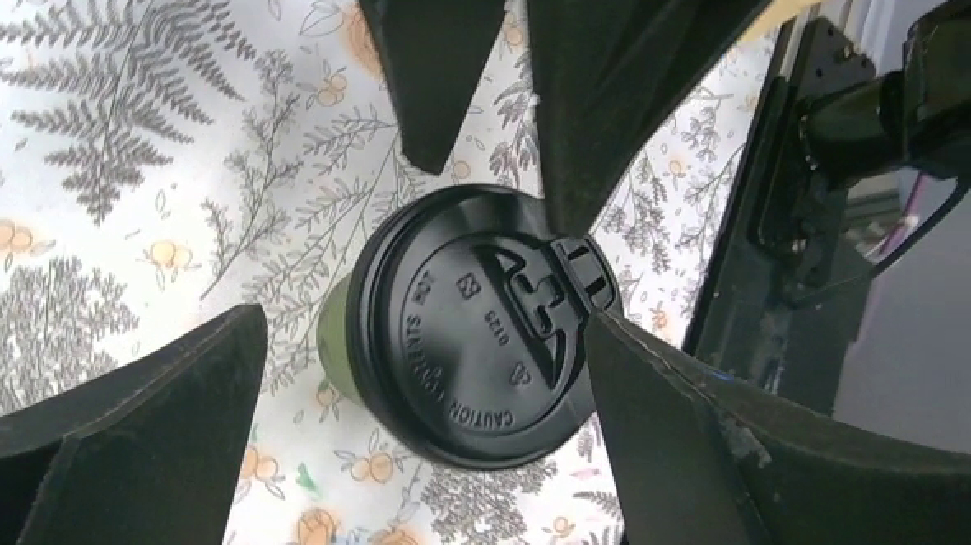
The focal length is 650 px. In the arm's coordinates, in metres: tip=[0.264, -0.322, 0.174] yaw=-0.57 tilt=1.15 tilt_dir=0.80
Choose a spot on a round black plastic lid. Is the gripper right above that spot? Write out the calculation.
Round black plastic lid: pixel (471, 303)
Where the gripper would land: (378, 335)
Error right in the picture ≈ 0.027 m
Error up in the picture ≈ 0.010 m
Picture right, in the arm's axes = (cos(yaw), sin(yaw)) = (cos(-0.57), sin(-0.57)) = (0.842, -0.540)
Picture up, in the arm's axes = (-sin(yaw), cos(yaw)) = (0.540, 0.842)
Move = error right · picture right + error up · picture up = 0.027 · (0.842, -0.540) + 0.010 · (0.540, 0.842) = (0.028, -0.006) m
New position = tip + move = (0.264, -0.322) + (0.028, -0.006) = (0.292, -0.328) m
Distance to move = √(0.028² + (-0.006)²) = 0.029 m
Lined up (within 0.02 m)? 0.029 ≥ 0.02, so no
